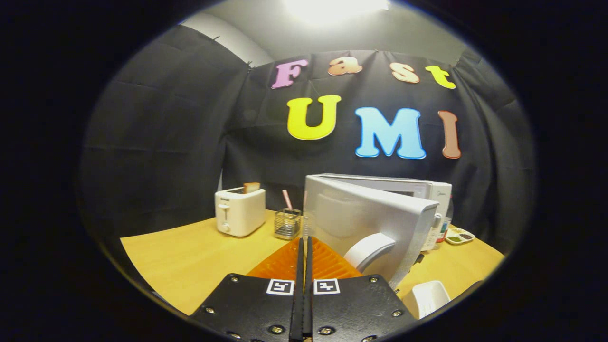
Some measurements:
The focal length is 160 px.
Q: Is pixel [432, 186] nearer the camera than pixel [244, 100], or is it the reverse?
(1) pixel [244, 100]
(2) pixel [432, 186]
A: 2
Q: Which one is farther, camera-wise: pixel [290, 275] or pixel [278, 212]?
(1) pixel [290, 275]
(2) pixel [278, 212]
A: 2
Q: Of pixel [194, 133] and pixel [303, 84], which sits deeper in the scene?
(1) pixel [194, 133]
(2) pixel [303, 84]
A: 2
Q: Less than 30 centimetres from the camera: is that where pixel [317, 127] is?
(1) Yes
(2) No
A: 2
